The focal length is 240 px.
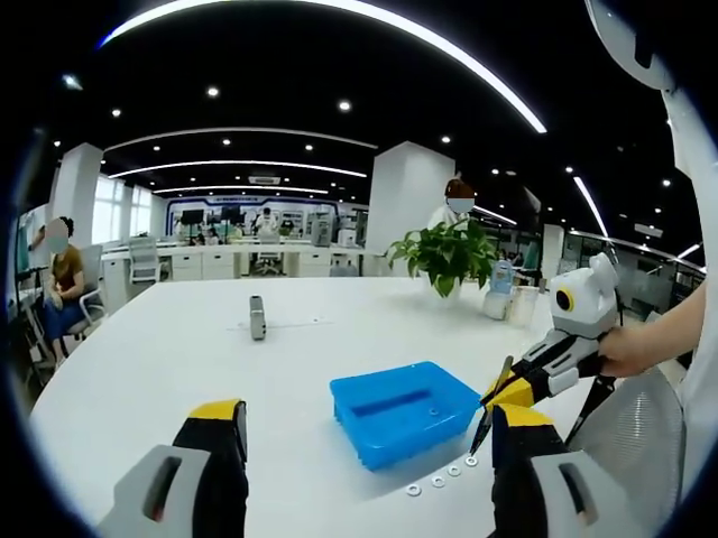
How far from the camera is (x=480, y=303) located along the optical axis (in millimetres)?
951

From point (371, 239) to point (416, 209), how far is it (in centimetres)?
93.9

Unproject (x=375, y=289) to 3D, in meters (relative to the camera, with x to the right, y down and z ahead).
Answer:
(0.016, 0.003, 1.019)

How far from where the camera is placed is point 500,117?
1928mm

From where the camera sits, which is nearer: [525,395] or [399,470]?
[525,395]

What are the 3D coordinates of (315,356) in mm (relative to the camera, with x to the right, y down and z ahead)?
(-107, 130, 432)

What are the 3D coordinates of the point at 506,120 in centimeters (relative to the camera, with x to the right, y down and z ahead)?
(161.7, -202.4, 195.0)

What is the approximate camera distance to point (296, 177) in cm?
485.0

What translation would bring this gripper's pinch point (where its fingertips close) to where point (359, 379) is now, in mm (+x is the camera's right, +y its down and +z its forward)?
(-19, 58, 175)

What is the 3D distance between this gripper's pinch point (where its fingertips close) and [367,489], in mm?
153

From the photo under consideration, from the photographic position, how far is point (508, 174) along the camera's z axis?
3296 millimetres

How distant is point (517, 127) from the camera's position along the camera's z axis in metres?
1.985

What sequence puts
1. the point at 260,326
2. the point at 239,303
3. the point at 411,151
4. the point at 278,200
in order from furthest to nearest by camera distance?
the point at 278,200 → the point at 411,151 → the point at 239,303 → the point at 260,326

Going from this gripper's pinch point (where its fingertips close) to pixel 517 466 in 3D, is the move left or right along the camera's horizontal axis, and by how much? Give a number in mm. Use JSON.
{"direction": "right", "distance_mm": 45}

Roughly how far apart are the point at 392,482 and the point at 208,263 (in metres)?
2.659

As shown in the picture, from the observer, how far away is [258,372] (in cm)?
35.0

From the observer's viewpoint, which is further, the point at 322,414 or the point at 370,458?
the point at 322,414

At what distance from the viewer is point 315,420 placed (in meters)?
0.267

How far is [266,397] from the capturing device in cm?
29.4

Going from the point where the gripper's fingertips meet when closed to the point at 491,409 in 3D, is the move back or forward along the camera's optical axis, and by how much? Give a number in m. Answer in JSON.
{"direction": "forward", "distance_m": 0.067}

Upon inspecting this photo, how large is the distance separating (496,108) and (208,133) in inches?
170.89

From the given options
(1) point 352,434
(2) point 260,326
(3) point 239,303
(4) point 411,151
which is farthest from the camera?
(4) point 411,151

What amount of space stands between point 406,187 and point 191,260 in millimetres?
2758

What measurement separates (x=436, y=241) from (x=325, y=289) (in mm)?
470

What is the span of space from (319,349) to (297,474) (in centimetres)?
29.2

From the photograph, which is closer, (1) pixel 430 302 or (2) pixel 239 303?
(2) pixel 239 303

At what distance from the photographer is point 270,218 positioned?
15.403 ft
